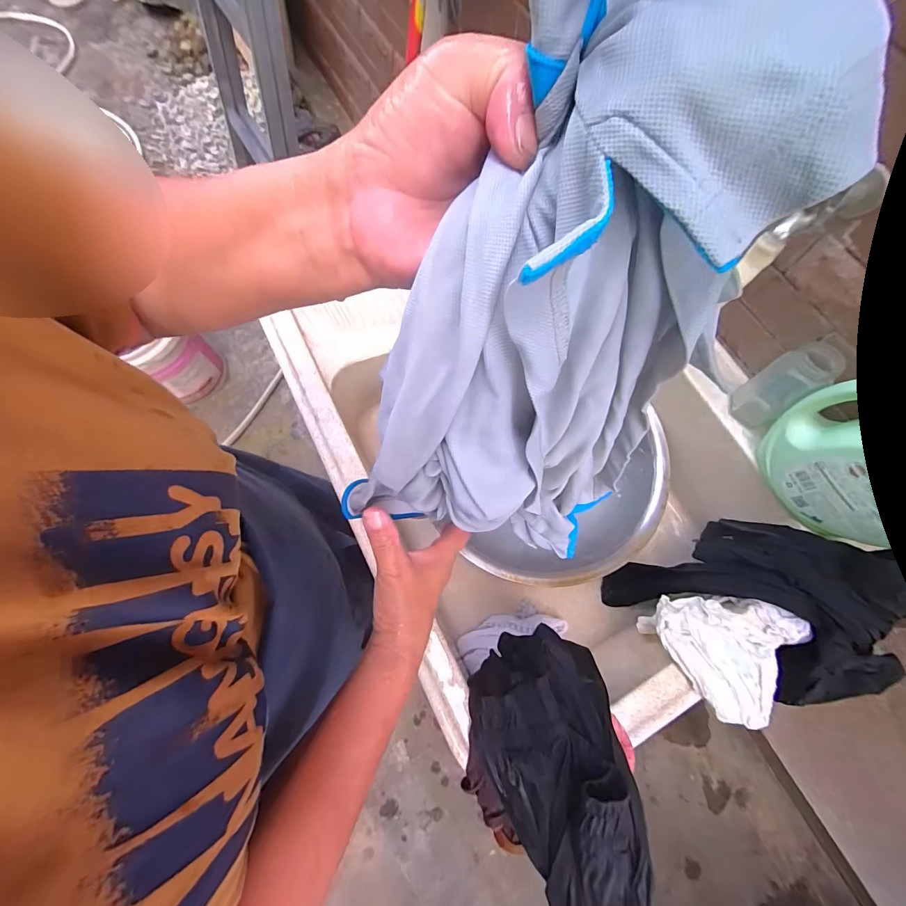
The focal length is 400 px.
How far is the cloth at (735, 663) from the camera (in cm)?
46.2
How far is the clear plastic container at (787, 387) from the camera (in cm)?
50.3
